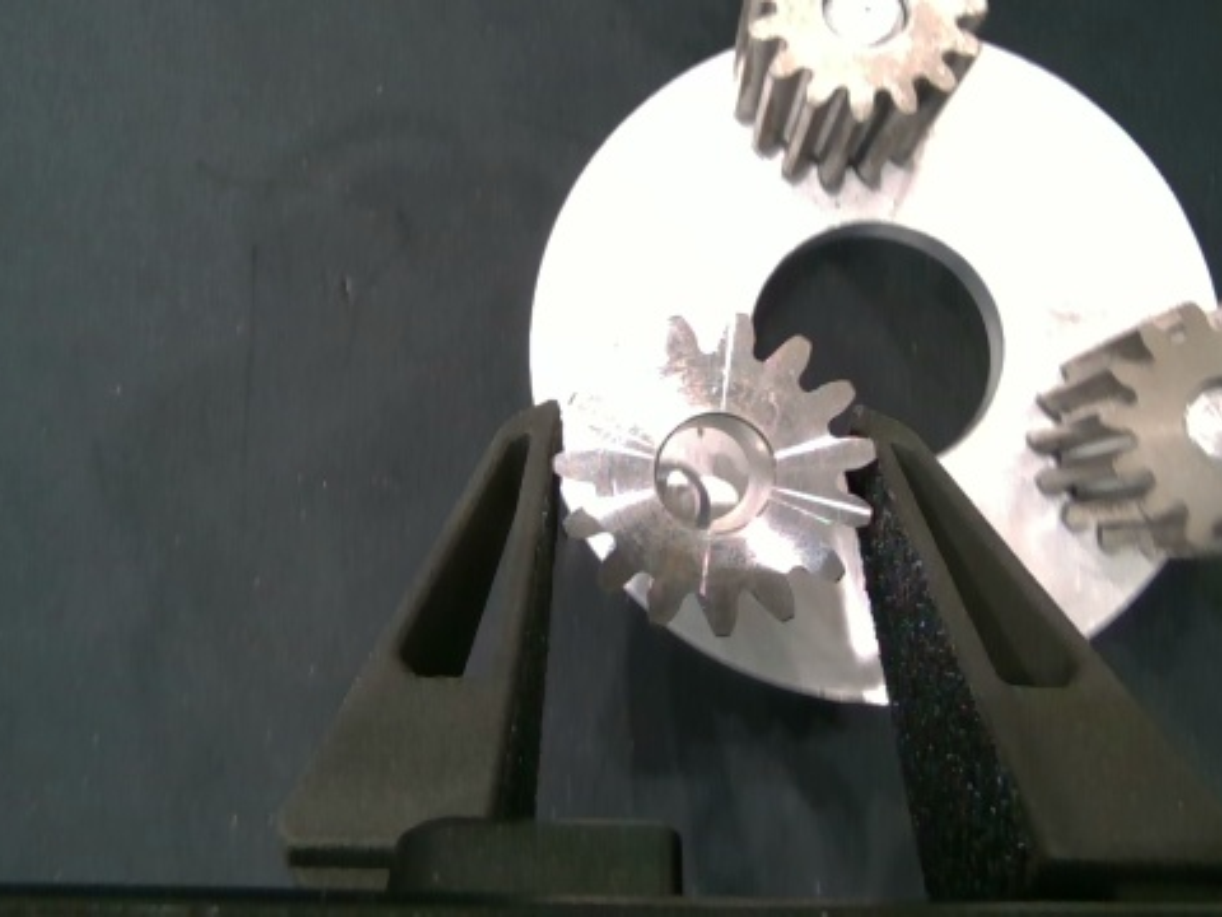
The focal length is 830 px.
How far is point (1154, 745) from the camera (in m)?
0.071
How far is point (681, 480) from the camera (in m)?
0.108
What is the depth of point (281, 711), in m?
0.163
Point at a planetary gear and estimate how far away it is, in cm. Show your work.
Position in the image: (1190, 444)
Opposite edges: (1193, 306), (1193, 554)
Size in the image = 554 − 306 = 248 px
Actual size ≈ 4.1 cm
Distance = focal length × actual size / size in the image = 830 × 4.1 / 248 = 13.7 cm
